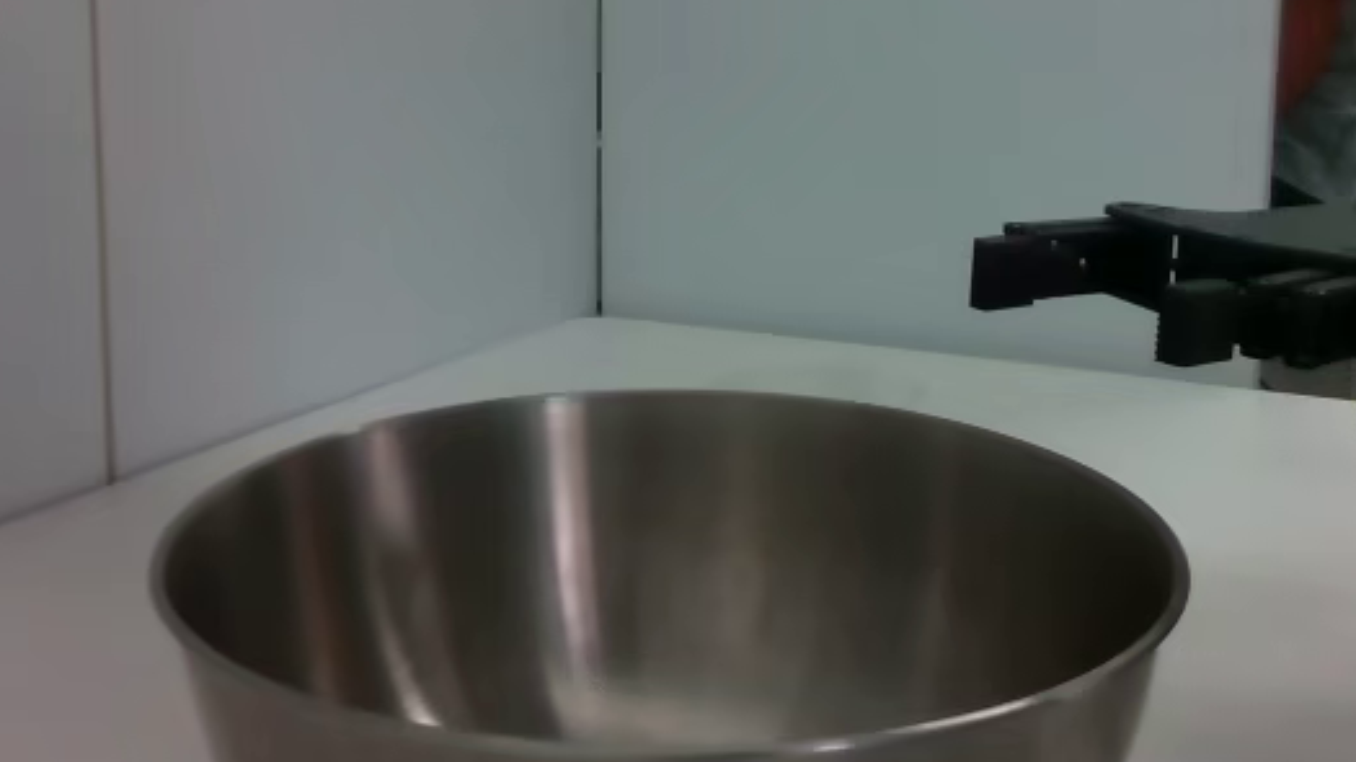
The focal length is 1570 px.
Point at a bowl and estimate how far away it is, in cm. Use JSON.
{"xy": [662, 613], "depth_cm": 43.5}
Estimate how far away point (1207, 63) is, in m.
0.849
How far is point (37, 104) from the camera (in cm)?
62.1
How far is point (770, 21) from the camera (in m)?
0.953
